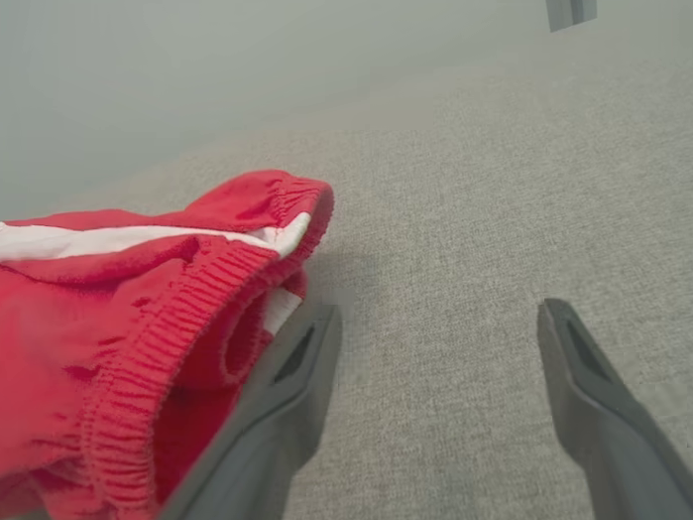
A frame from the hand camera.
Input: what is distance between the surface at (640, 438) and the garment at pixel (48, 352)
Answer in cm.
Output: 14.7 centimeters
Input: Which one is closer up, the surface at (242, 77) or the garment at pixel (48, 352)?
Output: The garment at pixel (48, 352)
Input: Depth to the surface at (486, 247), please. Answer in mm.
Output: 192 millimeters
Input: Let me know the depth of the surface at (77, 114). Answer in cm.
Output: 72.4 centimeters
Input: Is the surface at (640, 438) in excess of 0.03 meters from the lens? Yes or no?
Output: Yes
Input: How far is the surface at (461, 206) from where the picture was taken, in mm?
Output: 217 millimeters
